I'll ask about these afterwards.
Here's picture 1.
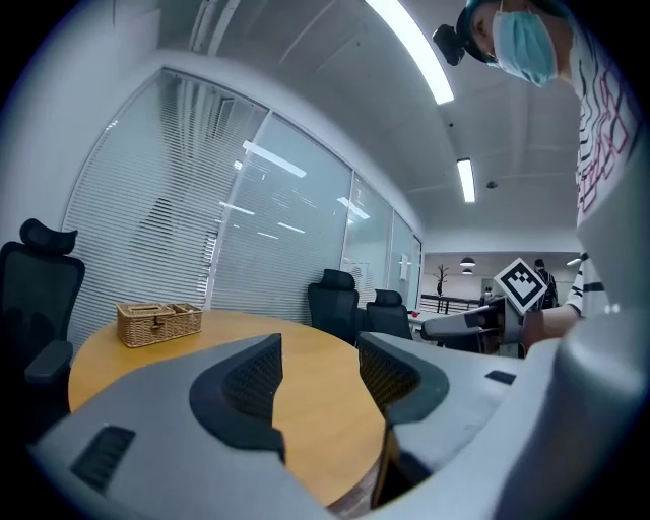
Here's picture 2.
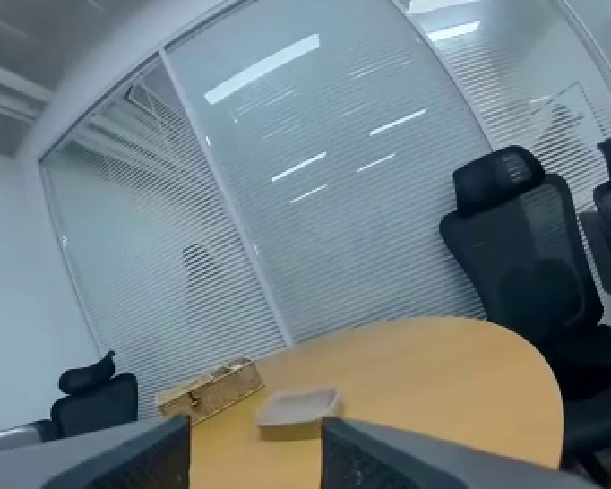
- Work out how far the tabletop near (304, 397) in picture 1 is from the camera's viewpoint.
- ~305 millimeters
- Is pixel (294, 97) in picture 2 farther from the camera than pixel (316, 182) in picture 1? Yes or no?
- No
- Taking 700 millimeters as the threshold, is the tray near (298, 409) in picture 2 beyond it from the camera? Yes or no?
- No
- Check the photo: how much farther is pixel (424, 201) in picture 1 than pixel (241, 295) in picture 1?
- ~2463 millimeters
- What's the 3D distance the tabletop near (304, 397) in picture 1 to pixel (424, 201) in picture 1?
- ~4460 millimeters
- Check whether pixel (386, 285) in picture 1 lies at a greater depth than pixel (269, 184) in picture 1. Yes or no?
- Yes
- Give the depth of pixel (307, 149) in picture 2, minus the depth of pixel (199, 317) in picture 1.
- 626 millimeters
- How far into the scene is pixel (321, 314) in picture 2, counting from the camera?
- ~1115 millimeters
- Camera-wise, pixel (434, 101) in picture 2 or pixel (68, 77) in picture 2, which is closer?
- Pixel (434, 101) in picture 2
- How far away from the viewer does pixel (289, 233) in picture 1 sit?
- ~1197 millimeters
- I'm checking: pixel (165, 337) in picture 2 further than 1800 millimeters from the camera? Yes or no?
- No
